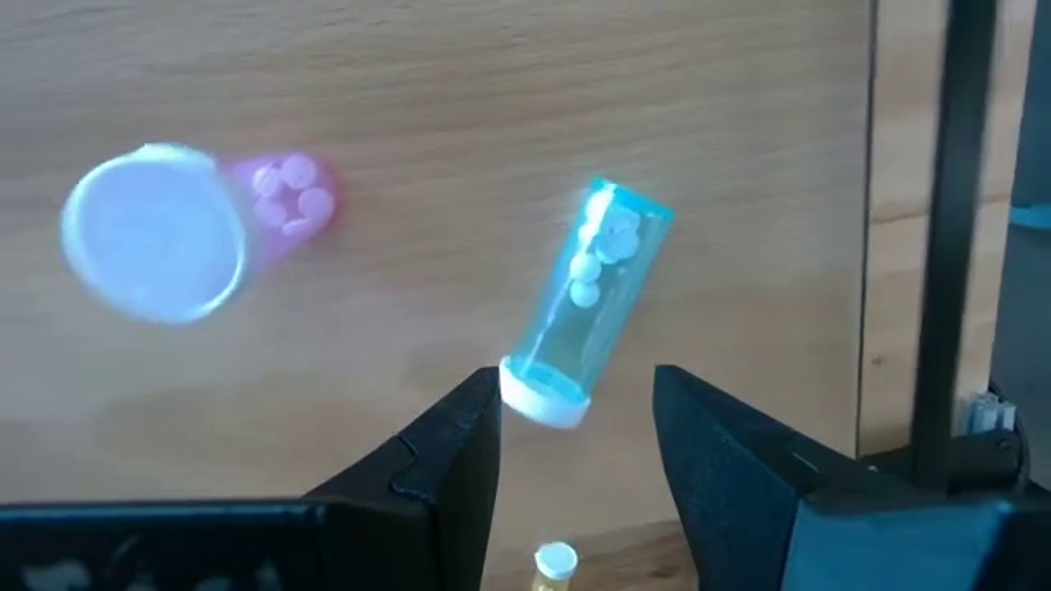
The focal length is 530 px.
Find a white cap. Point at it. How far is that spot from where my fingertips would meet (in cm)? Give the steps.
Where the fingertips would meet: at (588, 387), depth ≈ 10.9 cm
White cap: at (155, 235), depth ≈ 8.2 cm
Ahead = object depth - fingertip depth = 8.2 - 10.9 = -2.7 cm
Right of the fingertips ≈ -7.0 cm
Down from the fingertips ≈ -2.8 cm
Distance = √(ahead² + right² + down²) = √((-2.7)² + (-7.0)² + (-2.8)²) = 8.0 cm
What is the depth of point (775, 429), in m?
0.08
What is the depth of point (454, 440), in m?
0.07
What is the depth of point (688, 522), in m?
0.09
